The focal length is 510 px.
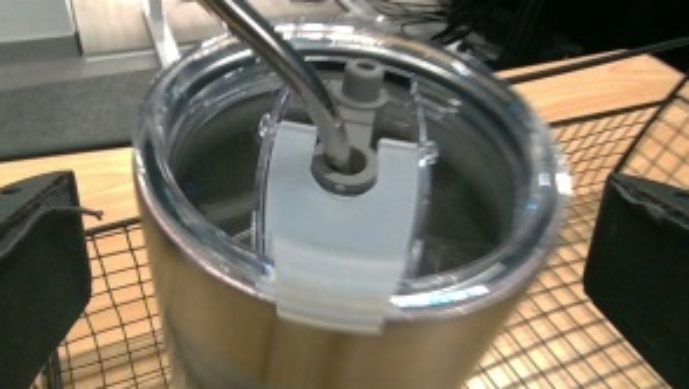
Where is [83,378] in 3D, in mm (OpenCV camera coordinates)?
(-118, 83, 220)

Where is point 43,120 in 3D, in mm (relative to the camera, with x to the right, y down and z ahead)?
(-766, -188, 1233)

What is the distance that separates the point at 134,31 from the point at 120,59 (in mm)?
177

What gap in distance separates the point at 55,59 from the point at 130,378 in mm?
1486

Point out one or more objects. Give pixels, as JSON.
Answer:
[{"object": "tumbler", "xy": [324, 301]}]

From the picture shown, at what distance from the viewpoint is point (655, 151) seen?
42.7 cm

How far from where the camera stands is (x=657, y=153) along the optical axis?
423mm

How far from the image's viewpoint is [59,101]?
128.9cm

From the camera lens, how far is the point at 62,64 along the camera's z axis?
4.606 feet

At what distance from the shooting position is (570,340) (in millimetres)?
283

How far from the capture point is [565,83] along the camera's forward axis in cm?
49.1

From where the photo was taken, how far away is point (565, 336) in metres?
0.285

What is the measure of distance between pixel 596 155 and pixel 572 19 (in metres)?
1.196

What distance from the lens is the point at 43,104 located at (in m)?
1.275

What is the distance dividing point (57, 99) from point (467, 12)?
1.288 metres
